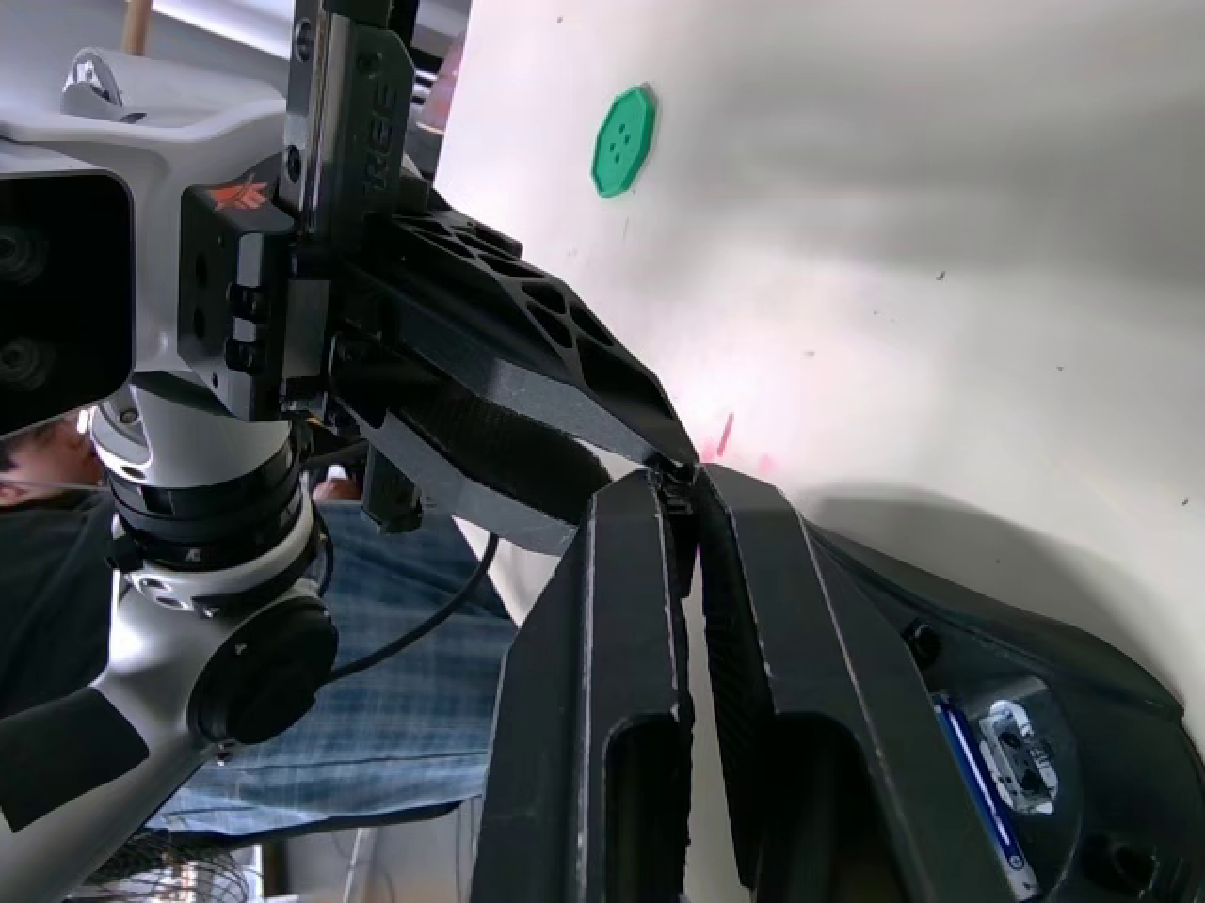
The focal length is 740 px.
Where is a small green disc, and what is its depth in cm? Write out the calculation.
Position in the image: (626, 136)
Edges: (605, 197), (642, 86)
Apparent span = √((642 − 605)² + (197 − 86)²) = 117 px
Actual span ≈ 4.6 cm
Depth = focal length × actual span ÷ apparent span = 740 × 4.6 ÷ 117 = 29.1 cm
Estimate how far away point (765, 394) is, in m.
0.220
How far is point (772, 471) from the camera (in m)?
0.213
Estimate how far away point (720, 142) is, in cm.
25.5
